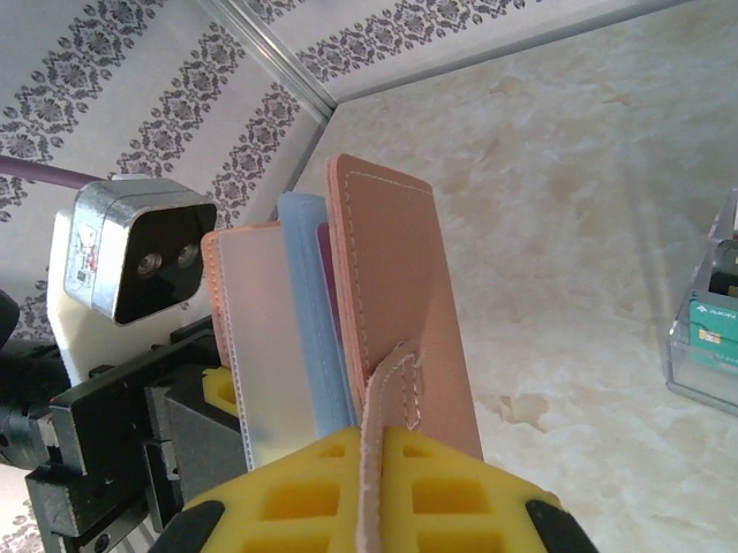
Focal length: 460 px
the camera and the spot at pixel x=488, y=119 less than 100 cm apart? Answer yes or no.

Yes.

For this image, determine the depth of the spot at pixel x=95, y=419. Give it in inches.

Approximately 5.5 in.

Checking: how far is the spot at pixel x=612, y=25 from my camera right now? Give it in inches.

Approximately 19.1 in.

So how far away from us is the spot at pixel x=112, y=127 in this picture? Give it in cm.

Approximately 65.0 cm.

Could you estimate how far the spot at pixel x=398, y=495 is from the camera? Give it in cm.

Approximately 6.5 cm.

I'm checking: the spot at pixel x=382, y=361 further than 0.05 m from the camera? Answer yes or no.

Yes.

